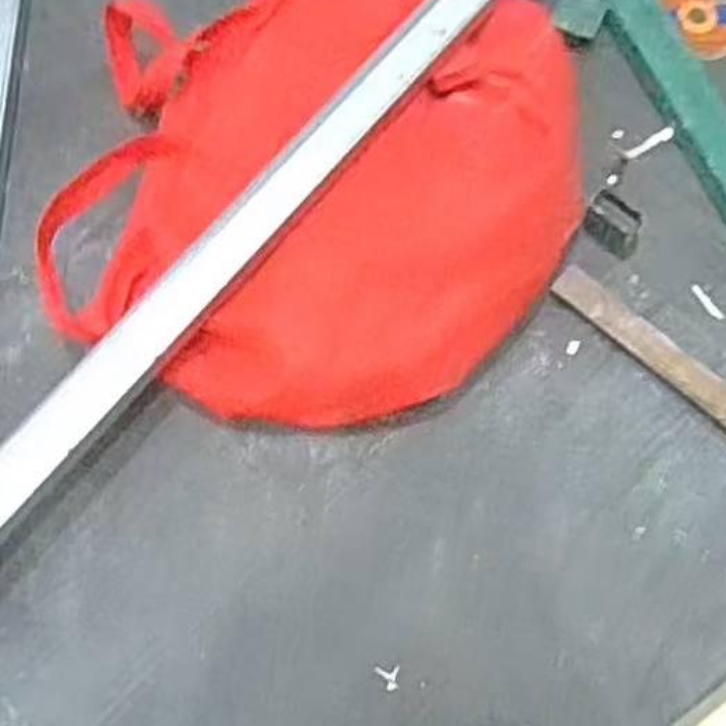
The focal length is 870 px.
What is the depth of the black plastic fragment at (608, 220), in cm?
64.3
